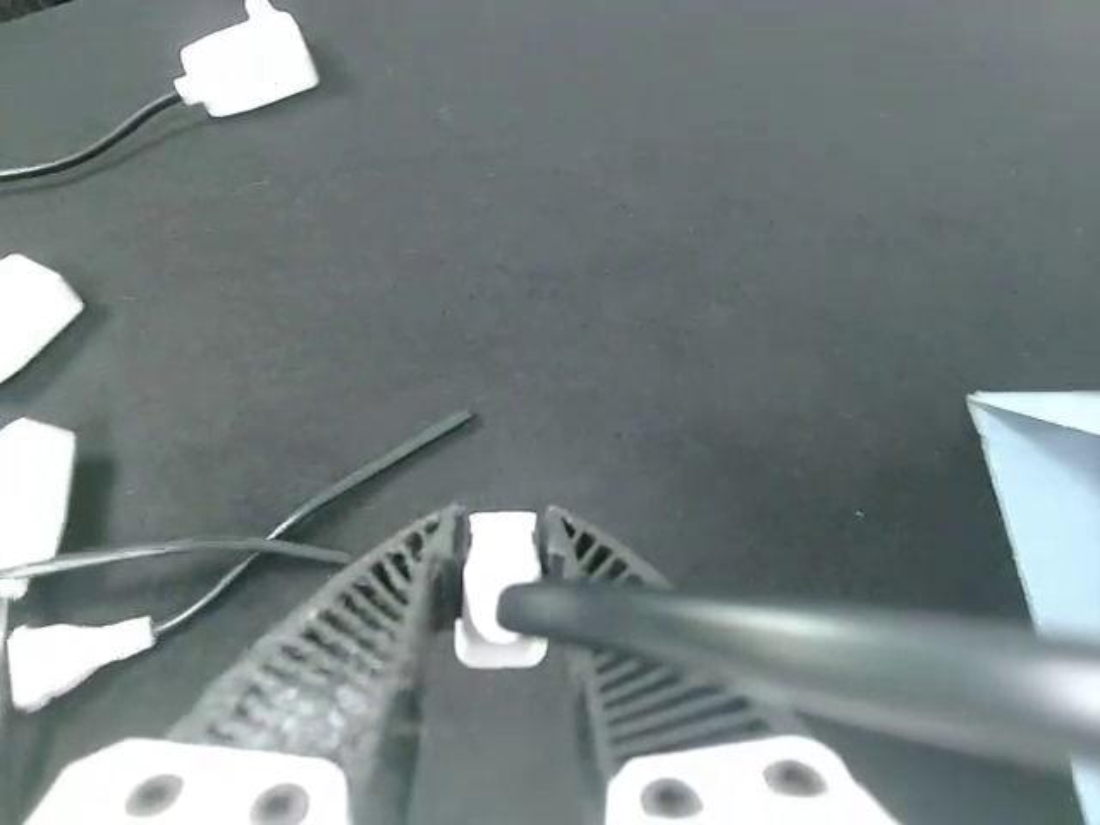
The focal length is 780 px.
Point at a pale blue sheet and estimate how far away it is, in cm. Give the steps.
Pixel: (1049, 499)
Edges: (1033, 394), (1033, 619)
Size in the image = 619 − 394 = 225 px
Actual size ≈ 7.4 cm
Distance = focal length × actual size ÷ size in the image = 780 × 7.4 ÷ 225 = 25.7 cm
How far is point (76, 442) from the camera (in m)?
0.281
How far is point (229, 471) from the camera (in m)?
0.272
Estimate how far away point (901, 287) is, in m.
0.286
